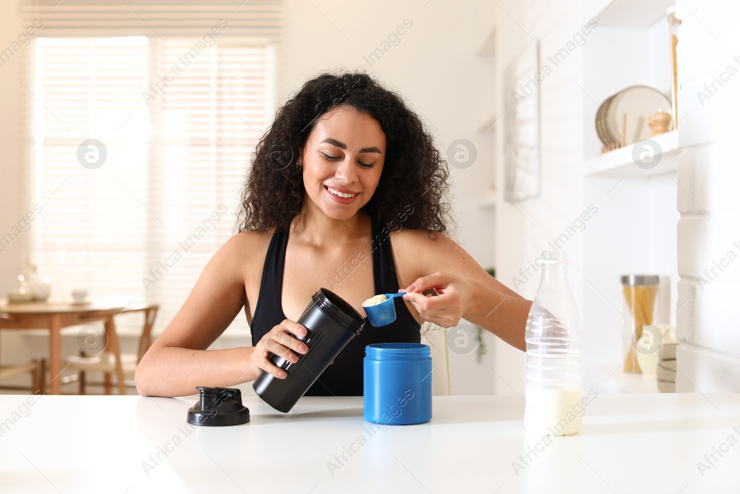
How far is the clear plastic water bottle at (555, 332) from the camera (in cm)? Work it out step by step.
Edges: (553, 253), (551, 435)
Real size ≈ 24.1 cm
Size in pixels = sqrt((553 - 551)^2 + (435 - 253)^2) = 182 px
Focal length ≈ 590 px
Distance from the camera = focal length * real size / size in pixels = 590 * 24.1 / 182 = 78.1 cm
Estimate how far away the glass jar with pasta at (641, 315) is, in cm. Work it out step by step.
Edges: (640, 274), (640, 371)
Real size ≈ 27.7 cm
Size in pixels = 371 - 274 = 97 px
Distance from the camera = focal length * real size / size in pixels = 590 * 27.7 / 97 = 168.5 cm
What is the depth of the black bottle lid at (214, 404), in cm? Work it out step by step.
Edges: (188, 409), (249, 411)
Real size ≈ 8.6 cm
Size in pixels = sqrt((249 - 188)^2 + (411 - 409)^2) = 61 px
Distance from the camera = focal length * real size / size in pixels = 590 * 8.6 / 61 = 83.2 cm
